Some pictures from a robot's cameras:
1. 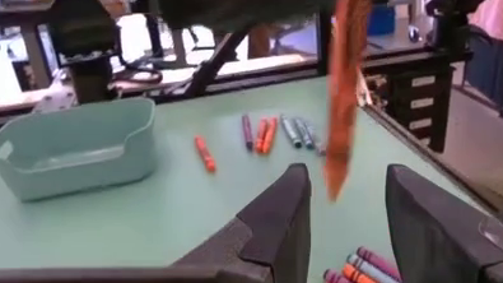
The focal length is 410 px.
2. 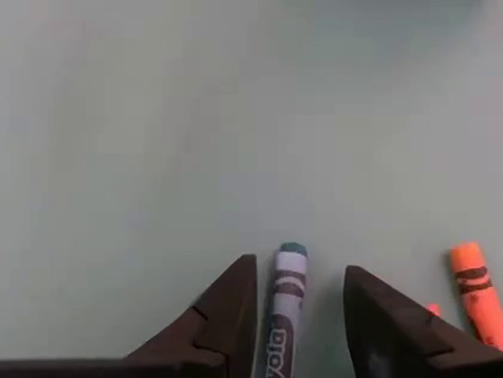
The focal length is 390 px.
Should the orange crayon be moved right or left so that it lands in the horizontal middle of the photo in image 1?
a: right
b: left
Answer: b
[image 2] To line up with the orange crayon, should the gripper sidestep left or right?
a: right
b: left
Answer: a
